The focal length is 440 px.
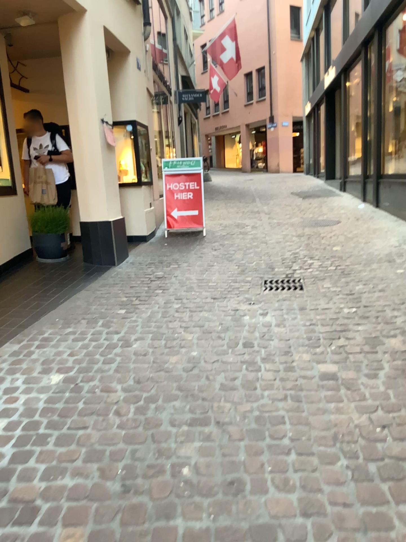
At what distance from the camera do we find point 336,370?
253cm

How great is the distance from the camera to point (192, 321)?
3385mm

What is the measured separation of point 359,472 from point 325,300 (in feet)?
6.59

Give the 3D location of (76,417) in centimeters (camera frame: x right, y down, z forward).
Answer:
(-62, 75, 220)

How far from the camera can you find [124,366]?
271 cm

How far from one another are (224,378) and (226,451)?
0.63 m

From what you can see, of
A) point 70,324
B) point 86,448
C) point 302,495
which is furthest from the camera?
point 70,324

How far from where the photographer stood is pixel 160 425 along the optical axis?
2.10 meters

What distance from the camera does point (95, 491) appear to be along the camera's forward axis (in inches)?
67.3

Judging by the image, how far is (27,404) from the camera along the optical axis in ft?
7.66

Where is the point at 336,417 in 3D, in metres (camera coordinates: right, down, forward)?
(0.63, 0.72, 2.10)

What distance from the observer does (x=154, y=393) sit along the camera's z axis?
2385 millimetres

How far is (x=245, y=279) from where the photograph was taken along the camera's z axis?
4.42 m

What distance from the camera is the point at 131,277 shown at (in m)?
4.64

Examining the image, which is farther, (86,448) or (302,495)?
(86,448)

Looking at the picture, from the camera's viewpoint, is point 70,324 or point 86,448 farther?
point 70,324

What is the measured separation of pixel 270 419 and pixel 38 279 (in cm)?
325

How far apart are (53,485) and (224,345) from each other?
145cm

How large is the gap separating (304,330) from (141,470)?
166 cm

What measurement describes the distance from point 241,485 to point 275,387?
0.75m

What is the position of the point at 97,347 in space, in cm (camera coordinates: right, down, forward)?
(-71, 55, 299)

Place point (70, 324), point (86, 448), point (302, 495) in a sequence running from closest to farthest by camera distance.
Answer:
point (302, 495) → point (86, 448) → point (70, 324)
